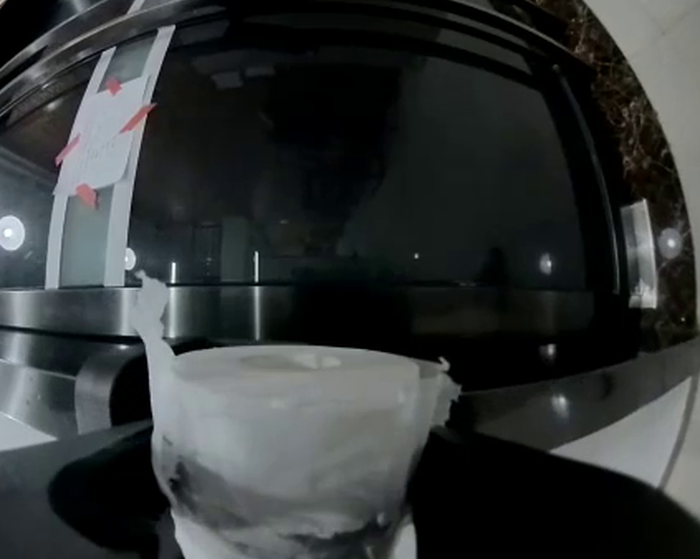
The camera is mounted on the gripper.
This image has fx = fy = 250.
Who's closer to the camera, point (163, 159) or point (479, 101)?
point (163, 159)
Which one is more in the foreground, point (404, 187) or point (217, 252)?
point (217, 252)
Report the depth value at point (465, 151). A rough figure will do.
475 mm
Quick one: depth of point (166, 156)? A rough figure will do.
374 mm
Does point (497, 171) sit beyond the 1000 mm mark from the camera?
no
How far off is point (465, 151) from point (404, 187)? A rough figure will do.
169 mm
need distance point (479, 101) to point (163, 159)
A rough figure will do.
676 mm
